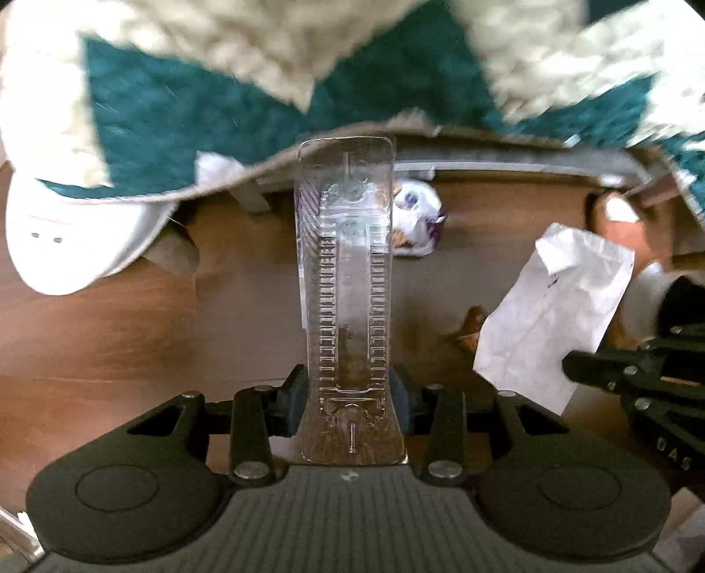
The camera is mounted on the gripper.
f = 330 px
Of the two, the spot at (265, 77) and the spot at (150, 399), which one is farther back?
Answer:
the spot at (150, 399)
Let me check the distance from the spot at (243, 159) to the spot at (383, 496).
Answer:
around 194 mm
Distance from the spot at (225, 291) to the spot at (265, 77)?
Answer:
around 306 mm
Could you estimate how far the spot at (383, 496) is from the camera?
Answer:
around 54 mm
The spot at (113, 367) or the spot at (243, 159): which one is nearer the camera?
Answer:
the spot at (243, 159)
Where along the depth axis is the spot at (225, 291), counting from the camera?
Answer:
around 399 mm
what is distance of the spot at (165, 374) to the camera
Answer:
around 390 mm
